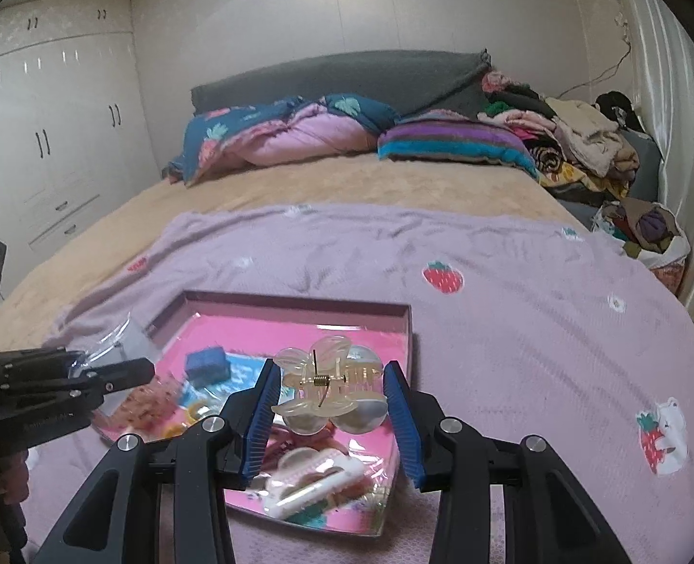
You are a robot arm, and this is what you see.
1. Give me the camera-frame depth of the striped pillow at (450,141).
37.8 in.
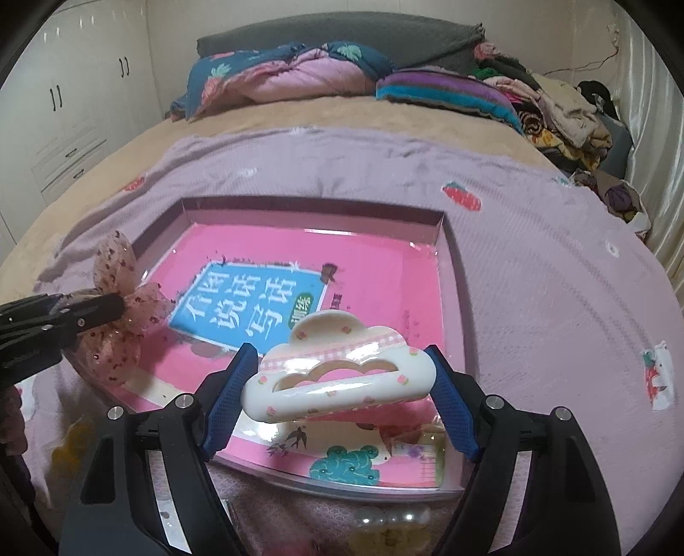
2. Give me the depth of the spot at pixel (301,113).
27.7 in.
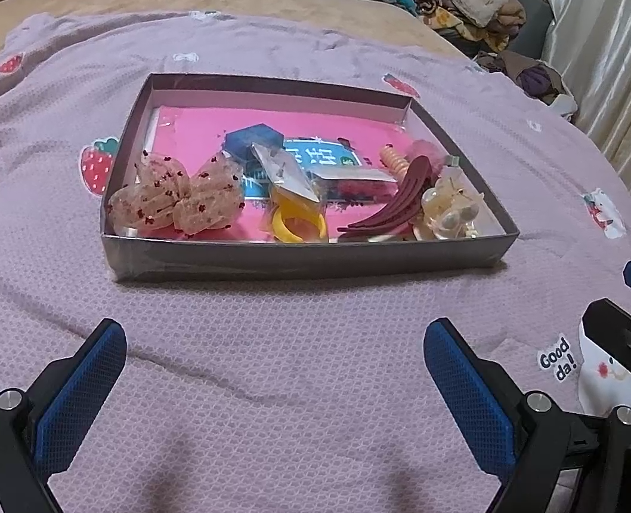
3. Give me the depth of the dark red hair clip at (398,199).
11.2 in.
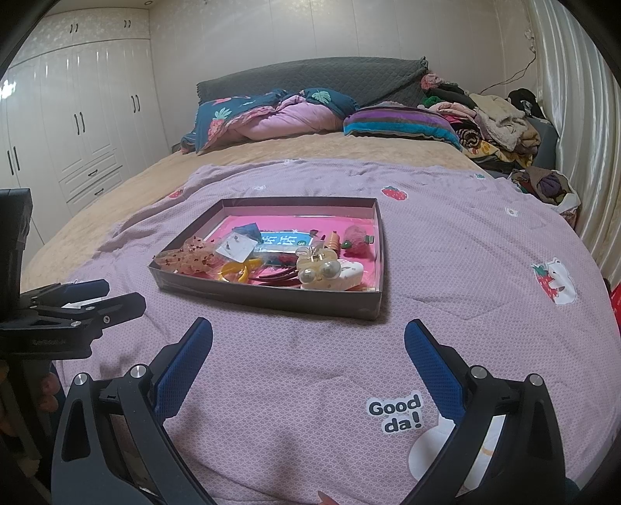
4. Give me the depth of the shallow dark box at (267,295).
9.5 in.
